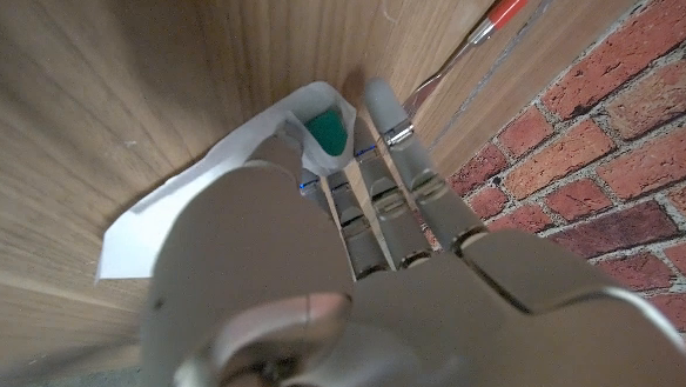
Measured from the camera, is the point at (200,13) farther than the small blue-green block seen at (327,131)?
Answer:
nope
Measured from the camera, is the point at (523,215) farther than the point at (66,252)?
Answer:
yep
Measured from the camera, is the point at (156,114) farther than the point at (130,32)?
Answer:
yep
